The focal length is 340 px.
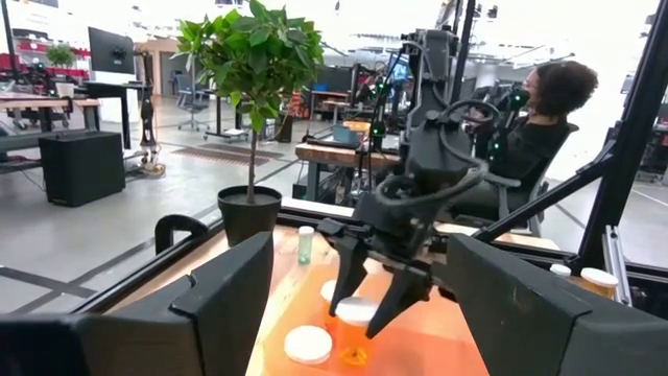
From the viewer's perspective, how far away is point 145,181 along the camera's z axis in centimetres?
385.8

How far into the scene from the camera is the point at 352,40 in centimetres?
480.4

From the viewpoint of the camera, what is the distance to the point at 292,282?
55.9cm

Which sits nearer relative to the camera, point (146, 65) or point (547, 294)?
point (547, 294)

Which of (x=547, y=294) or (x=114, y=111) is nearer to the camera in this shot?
(x=547, y=294)

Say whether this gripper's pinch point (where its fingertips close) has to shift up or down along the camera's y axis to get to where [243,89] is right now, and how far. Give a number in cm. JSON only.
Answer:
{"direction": "up", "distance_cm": 19.2}

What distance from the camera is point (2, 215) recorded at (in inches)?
105.86

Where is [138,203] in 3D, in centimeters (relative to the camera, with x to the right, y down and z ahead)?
(-187.8, 11.6, 318.5)

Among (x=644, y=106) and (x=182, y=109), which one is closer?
(x=644, y=106)

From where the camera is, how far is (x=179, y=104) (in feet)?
19.071

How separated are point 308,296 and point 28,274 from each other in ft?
7.603

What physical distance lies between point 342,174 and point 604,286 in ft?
6.392

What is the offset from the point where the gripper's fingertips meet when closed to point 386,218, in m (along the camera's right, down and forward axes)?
(0.045, 0.011, 0.258)

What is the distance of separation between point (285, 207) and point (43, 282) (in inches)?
76.79

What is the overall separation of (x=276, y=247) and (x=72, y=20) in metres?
5.210

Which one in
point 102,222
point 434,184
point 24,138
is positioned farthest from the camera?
point 24,138

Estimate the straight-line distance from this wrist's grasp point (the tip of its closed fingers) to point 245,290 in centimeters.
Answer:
4.3

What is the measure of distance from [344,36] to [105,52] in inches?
116.97

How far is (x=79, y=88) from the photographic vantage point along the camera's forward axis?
3.507m

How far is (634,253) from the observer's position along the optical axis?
2.796 meters

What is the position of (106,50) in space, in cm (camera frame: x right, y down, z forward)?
(-251.7, -153.9, 366.8)

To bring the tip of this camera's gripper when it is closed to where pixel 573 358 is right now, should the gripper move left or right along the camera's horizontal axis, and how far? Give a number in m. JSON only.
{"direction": "right", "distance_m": 0.031}

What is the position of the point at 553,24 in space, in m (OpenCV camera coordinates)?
(2.576, -1.969, 3.956)

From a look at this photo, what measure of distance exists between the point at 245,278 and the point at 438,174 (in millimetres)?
284

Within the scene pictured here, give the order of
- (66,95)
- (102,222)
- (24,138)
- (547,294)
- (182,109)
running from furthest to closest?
1. (182,109)
2. (66,95)
3. (24,138)
4. (102,222)
5. (547,294)

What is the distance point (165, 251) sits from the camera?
58.9cm

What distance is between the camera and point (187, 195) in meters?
3.488
